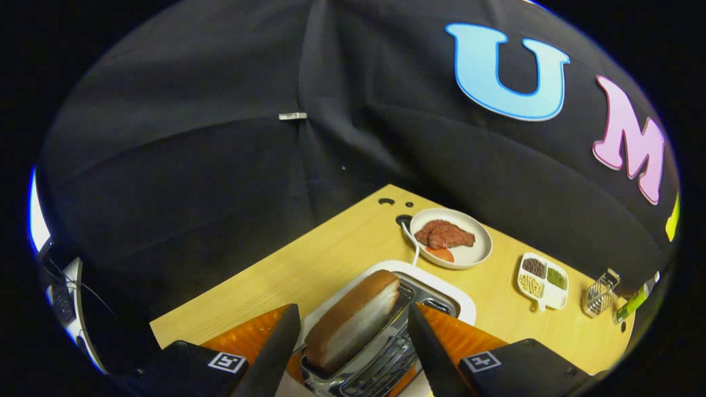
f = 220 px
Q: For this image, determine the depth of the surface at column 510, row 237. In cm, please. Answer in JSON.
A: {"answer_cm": 56.4}
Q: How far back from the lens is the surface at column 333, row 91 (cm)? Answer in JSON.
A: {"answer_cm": 75.2}
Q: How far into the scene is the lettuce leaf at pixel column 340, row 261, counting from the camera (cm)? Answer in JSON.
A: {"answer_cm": null}
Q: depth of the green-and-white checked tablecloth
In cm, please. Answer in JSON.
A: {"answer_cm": null}
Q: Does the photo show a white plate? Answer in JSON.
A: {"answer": true}
